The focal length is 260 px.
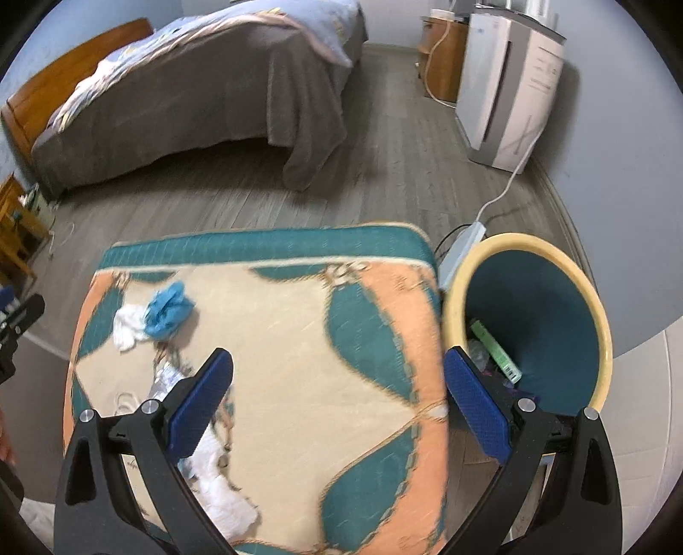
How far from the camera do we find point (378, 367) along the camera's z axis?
228mm

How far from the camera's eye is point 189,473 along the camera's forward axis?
0.573 ft

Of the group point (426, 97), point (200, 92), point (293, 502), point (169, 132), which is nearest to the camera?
point (293, 502)

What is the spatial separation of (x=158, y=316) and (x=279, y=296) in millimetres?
145

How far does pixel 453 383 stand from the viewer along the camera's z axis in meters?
0.10

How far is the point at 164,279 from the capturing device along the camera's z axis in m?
0.29

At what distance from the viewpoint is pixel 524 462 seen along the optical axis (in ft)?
0.13

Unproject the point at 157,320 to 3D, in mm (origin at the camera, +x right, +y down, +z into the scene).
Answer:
(-201, 46, 241)

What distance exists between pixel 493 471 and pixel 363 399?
389 millimetres

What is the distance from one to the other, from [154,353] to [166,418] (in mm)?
253

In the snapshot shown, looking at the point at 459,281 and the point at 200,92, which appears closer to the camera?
the point at 459,281

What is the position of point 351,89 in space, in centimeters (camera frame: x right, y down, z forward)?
(7.6, -104.2, 116.4)

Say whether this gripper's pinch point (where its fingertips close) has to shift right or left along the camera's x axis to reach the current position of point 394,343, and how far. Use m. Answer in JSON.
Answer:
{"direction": "right", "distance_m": 0.052}

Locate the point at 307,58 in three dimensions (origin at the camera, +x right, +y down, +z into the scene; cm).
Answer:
(-7.1, -52.4, 45.8)

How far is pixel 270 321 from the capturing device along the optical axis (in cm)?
26.1

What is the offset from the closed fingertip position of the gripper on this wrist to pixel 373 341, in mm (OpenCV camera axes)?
(32, 22, 112)

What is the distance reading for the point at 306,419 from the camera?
0.21 metres

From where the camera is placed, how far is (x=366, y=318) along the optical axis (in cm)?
25.4

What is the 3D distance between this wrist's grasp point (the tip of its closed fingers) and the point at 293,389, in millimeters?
124

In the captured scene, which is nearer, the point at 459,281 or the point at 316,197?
the point at 459,281

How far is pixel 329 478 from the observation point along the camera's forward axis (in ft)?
0.58

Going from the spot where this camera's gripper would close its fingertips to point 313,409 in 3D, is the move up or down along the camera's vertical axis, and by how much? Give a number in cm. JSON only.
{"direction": "down", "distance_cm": 8.0}

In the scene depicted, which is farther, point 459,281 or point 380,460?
point 459,281

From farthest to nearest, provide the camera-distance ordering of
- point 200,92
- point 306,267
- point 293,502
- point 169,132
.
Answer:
point 169,132 > point 200,92 > point 306,267 > point 293,502

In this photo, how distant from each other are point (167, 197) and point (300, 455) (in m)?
0.89

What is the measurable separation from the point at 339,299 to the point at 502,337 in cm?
33.5

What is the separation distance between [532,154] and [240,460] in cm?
117.2
